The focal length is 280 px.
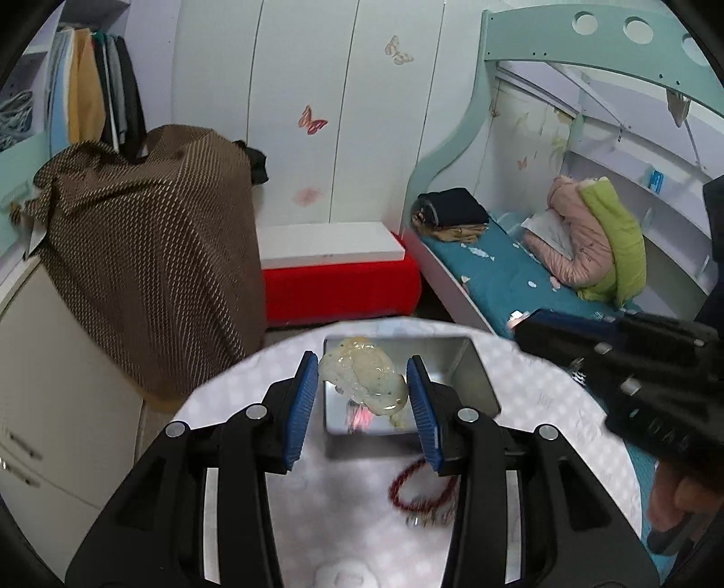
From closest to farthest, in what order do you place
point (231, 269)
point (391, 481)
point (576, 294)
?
point (391, 481) → point (231, 269) → point (576, 294)

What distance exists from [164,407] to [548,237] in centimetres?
179.6

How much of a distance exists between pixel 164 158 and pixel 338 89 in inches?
29.04

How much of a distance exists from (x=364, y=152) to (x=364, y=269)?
542mm

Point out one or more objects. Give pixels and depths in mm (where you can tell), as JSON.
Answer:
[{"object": "pale jade bangle", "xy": [362, 380]}, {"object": "tin", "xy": [471, 376], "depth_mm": 247}]

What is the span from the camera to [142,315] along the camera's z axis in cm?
50.5

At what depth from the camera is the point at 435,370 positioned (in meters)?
0.286

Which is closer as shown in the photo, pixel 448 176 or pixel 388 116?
pixel 388 116

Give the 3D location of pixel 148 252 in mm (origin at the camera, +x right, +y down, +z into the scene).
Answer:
(-419, -76, 423)

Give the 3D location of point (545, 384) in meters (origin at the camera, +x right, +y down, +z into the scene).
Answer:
(0.239, 0.122, 0.291)

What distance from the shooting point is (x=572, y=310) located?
0.905 m

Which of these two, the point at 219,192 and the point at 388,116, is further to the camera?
the point at 388,116

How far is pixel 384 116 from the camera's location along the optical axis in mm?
1057

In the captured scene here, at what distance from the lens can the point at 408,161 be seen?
4.000ft

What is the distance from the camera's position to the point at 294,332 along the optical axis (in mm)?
1214

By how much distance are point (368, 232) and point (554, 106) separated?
4.730 feet

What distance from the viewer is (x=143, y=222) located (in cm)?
39.0

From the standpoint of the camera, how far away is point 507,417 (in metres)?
0.256
